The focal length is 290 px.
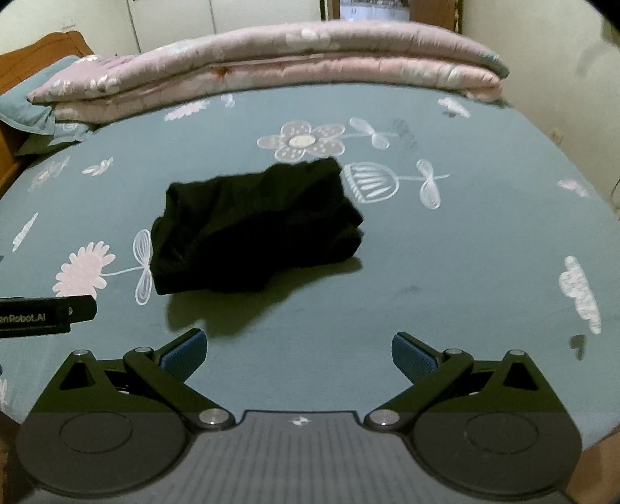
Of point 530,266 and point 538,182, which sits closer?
point 530,266

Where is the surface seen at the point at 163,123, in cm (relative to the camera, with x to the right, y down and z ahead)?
(-43.6, -44.3, 71.6)

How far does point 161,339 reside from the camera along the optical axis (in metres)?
0.304

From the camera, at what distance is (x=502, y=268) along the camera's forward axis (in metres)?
0.322

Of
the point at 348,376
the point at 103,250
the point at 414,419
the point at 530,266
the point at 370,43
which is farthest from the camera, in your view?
the point at 370,43

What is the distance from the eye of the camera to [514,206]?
390mm

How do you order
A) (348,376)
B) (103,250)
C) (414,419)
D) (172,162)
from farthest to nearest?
(172,162) > (103,250) > (348,376) > (414,419)

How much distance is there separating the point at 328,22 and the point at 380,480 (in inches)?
41.18

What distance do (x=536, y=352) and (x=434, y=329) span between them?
139 millimetres

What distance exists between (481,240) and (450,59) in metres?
0.733

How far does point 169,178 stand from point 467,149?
61.3 centimetres

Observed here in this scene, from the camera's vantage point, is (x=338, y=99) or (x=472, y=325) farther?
(x=338, y=99)

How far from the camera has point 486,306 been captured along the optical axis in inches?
11.58

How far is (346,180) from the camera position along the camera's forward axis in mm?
447

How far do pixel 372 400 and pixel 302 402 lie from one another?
68 mm

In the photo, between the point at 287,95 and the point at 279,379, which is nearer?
the point at 279,379

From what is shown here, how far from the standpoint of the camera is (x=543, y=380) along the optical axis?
0.064 m

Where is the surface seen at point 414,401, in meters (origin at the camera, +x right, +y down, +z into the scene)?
(0.029, 0.035, 0.067)

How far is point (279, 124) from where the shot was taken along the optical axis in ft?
1.973

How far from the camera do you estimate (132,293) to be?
0.346m

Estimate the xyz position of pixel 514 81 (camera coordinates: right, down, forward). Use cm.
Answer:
(124.3, -111.9, 110.8)

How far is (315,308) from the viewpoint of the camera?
0.317 metres

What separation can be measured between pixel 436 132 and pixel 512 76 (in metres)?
1.399
